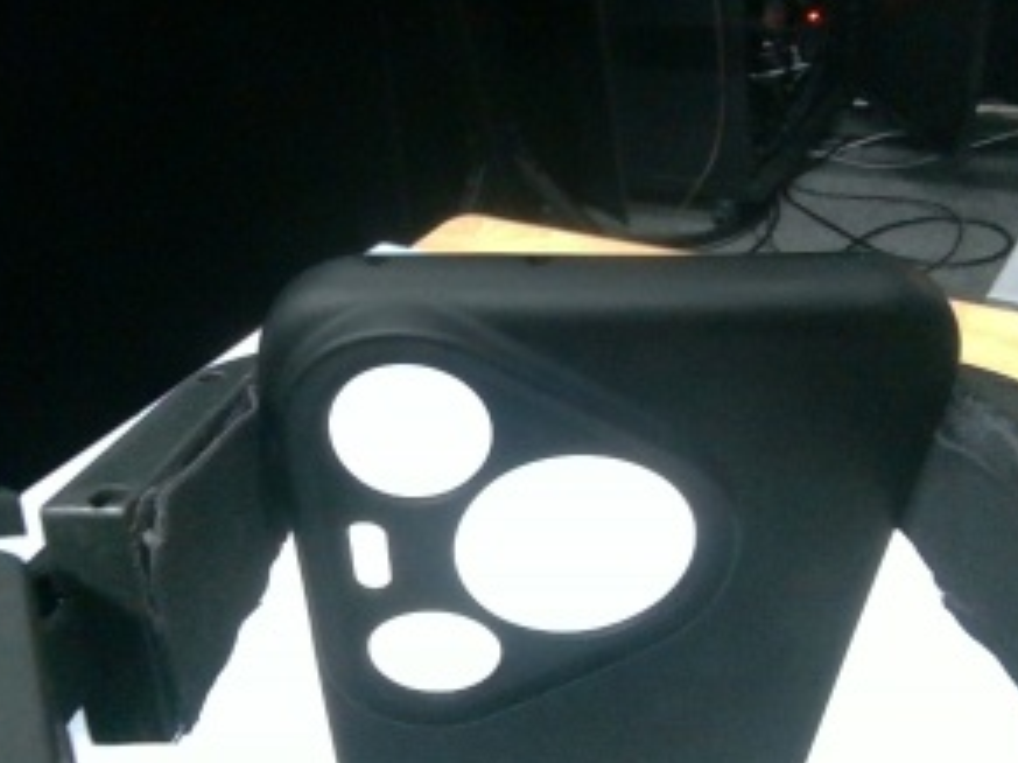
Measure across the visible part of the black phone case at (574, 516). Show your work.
Actual span ≈ 7.0 cm
Edge pixels: (292, 516), (897, 516)
Apparent span = 897 − 292 = 605 px
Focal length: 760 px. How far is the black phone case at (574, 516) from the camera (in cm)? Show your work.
Depth = focal length × actual span / apparent span = 760 × 7.0 / 605 = 8.8 cm
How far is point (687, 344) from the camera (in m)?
0.08
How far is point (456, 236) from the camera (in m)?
0.69
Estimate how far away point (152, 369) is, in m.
1.12
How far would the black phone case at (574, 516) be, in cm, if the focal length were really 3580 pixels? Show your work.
Depth = focal length × actual span / apparent span = 3580 × 7.0 / 605 = 41.4 cm
